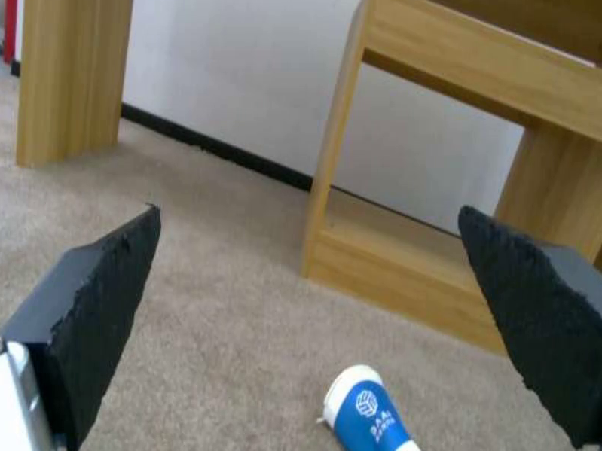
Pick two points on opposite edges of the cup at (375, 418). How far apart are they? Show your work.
True size ≈ 8.6 cm
Opposite edges: (337, 440), (396, 407)
Apparent size = √((396 − 337)² + (440 − 407)²) = 68 px
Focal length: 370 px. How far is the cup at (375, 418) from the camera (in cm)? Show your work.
Distance from the camera = focal length × true size ÷ apparent size = 370 × 8.6 ÷ 68 = 46.8 cm
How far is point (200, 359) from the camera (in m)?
0.562
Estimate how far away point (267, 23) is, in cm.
137.8
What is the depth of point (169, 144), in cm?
141.2
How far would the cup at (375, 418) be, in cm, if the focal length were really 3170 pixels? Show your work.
Distance from the camera = focal length × true size ÷ apparent size = 3170 × 8.6 ÷ 68 = 400.9 cm
